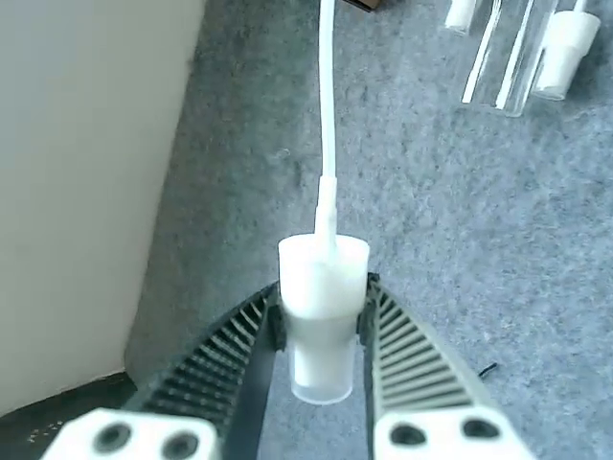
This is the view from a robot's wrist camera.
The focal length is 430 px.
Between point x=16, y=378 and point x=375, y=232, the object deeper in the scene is point x=16, y=378.
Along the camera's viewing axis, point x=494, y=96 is 27 centimetres out.
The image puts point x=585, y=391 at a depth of 26 centimetres.
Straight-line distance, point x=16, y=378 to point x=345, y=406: 43 centimetres.
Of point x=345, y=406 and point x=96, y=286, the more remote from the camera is point x=96, y=286.
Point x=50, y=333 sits 54 centimetres from the camera.
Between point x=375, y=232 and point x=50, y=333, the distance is 45 centimetres.
